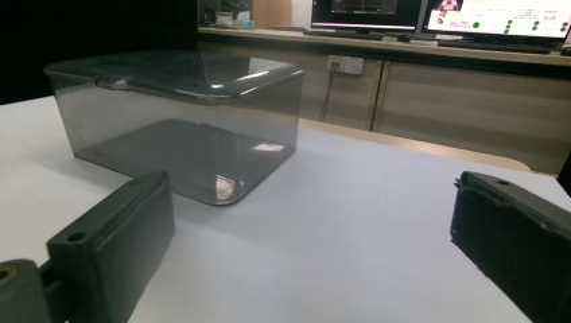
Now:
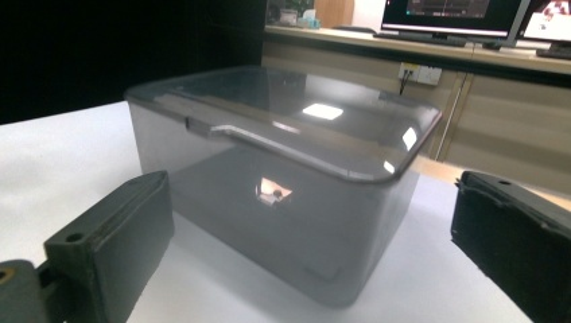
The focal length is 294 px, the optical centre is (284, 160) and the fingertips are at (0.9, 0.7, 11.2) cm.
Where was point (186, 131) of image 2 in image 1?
[98, 89]
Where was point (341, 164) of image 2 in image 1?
[199, 91]
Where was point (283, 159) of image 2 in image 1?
[169, 97]
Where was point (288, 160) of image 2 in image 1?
[169, 98]
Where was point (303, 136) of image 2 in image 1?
[188, 81]
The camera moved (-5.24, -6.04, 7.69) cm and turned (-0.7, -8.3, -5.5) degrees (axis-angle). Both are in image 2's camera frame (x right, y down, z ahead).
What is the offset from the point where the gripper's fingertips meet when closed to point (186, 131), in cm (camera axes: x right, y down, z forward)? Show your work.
Same point in image 1: (98, 89)
Lens distortion: small
With the camera's turn undone = (98, 89) rotated by (0.7, 8.3, 5.5) degrees = (159, 76)
Parallax in y = 76 - 131 = -55 px
Pixels from centre = 76 - 160 = -84 px
Depth = (focal length · move down - pixels from centre · move ahead) / parallax = (294 · (-6.04) - (-84) · 7.69) / (-55) = (-1775.76 - (-645.96)) / (-55) = -1129.8 / (-55) = 20.5 cm
Right of the camera = (x - centre x) · depth / focal length = (186 - 284) · 20.5 / 294 = -6.8 cm
Down from the camera = (y - centre y) · depth / focal length = (131 - 160) · 20.5 / 294 = -2.0 cm
Offset = (right, down, depth) - fingertips = (-6.8, -2.0, 20.5) - (0.9, 0.7, 11.2) = (-7.7, -2.7, 9.3) cm
Between the fingers? no
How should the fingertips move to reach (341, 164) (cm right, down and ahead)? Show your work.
Same point in image 1: (199, 91)
Lens distortion: small
With the camera's turn undone = (199, 91) rotated by (0.7, 8.3, 5.5) degrees = (250, 84)
Parallax in x = 250 - 341 = -91 px
Pixels from centre = 250 - 284 = -34 px
Depth = (focal length · move right - pixels from centre · move ahead) / parallax = (294 · (-5.24) - (-34) · 7.69) / (-91) = (-1540.56 - (-261.46)) / (-91) = -1279.1 / (-91) = 14.1 cm
Right of the camera = (x - centre x) · depth / focal length = (341 - 284) · 14.1 / 294 = 2.7 cm
Down from the camera = (y - centre y) · depth / focal length = (164 - 160) · 14.1 / 294 = 0.2 cm
Offset = (right, down, depth) - fingertips = (2.7, 0.2, 14.1) - (0.9, 0.7, 11.2) = (1.8, -0.5, 2.9) cm
Between the fingers? no
